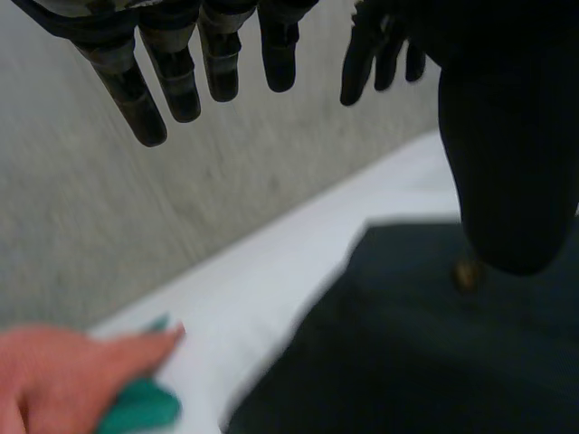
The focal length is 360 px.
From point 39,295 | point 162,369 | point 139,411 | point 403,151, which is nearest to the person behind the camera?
point 139,411

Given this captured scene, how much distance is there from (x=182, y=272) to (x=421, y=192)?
0.452 metres

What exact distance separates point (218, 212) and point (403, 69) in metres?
0.568

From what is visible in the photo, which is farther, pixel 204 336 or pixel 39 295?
pixel 39 295

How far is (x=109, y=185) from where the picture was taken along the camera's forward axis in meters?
0.606

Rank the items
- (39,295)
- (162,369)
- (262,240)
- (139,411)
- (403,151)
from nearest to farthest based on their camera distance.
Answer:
(139,411)
(162,369)
(39,295)
(262,240)
(403,151)

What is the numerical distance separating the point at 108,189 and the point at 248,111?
0.975 feet

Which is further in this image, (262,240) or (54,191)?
(262,240)

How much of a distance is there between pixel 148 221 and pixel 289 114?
0.354 meters

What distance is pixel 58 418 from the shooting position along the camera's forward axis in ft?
0.979

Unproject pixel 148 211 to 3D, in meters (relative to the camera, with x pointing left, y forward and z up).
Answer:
(0.254, 0.636, 0.016)

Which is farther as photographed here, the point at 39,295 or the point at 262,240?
the point at 262,240

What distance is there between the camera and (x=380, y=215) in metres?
0.571

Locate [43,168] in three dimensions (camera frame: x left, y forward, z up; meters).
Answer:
(0.396, 0.565, 0.083)

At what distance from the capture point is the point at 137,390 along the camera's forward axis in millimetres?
342

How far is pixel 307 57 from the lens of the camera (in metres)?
0.750

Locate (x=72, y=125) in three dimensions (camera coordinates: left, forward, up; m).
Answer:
(0.357, 0.579, 0.156)

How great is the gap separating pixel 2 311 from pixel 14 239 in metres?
0.115

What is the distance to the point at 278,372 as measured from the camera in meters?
0.306

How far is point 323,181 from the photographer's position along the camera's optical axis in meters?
0.784

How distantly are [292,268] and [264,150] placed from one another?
0.294m

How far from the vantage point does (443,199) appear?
0.516 meters

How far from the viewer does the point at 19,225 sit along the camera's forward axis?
55.6 cm
